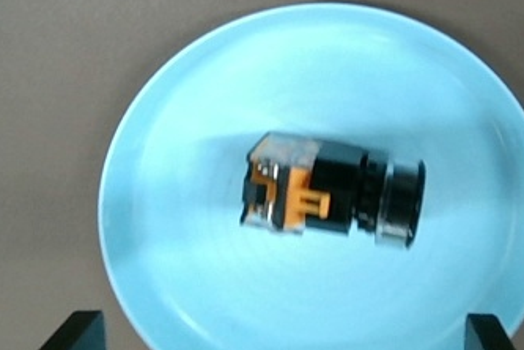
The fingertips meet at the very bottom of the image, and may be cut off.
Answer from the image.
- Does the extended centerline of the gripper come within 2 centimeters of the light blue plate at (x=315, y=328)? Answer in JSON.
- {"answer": false}
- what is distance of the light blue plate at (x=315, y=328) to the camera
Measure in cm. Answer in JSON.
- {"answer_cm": 27.8}
